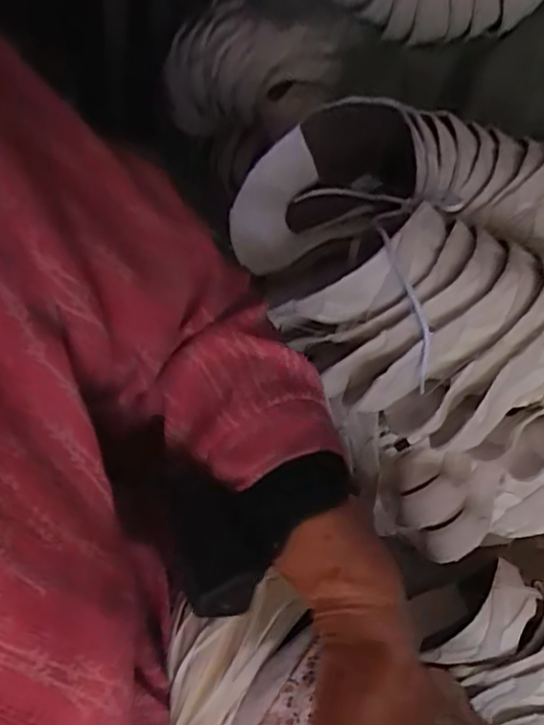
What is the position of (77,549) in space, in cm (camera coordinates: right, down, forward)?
(-7.2, 7.1, 23.8)

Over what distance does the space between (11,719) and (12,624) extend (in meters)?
0.032

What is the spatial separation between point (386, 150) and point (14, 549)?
548 mm

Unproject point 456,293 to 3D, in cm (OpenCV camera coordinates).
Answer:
(15.1, -4.8, 54.7)

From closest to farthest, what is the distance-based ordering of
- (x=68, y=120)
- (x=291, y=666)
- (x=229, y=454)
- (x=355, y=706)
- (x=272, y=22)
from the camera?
(x=355, y=706)
(x=68, y=120)
(x=229, y=454)
(x=291, y=666)
(x=272, y=22)

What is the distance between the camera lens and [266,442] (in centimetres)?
29.7

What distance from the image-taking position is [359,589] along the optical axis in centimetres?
26.0

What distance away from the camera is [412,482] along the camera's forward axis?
0.608 m

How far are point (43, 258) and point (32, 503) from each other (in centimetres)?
8.0

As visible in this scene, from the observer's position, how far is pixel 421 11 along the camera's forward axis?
853 millimetres

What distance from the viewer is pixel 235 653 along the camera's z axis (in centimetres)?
36.7

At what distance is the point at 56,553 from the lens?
0.747 ft

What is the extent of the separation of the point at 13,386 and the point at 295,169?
52.0 cm

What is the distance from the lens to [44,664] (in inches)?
8.30

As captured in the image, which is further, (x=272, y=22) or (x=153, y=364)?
(x=272, y=22)

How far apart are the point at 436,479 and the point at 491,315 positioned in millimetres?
158

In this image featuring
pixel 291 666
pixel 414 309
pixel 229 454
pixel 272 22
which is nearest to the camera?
pixel 229 454

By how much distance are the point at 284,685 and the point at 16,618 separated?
0.684 feet

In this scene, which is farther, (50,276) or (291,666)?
(291,666)

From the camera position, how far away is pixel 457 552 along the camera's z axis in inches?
23.97

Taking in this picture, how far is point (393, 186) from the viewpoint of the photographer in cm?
67.1

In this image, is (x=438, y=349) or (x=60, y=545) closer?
(x=60, y=545)

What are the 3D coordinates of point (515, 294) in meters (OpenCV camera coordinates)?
(0.199, -0.047, 0.544)
